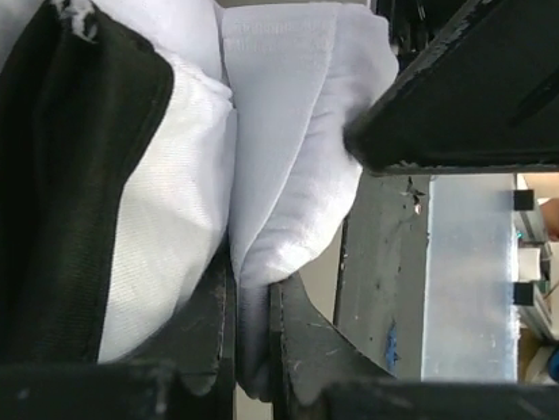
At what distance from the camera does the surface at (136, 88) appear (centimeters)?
8.3 cm.

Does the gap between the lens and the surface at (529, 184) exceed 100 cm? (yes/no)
No.

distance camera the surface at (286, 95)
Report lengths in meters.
0.125 m.

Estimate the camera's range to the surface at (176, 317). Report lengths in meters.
0.098 m.

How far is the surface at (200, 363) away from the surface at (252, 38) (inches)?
3.4 in.

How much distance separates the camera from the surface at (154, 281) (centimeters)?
9.8 cm.

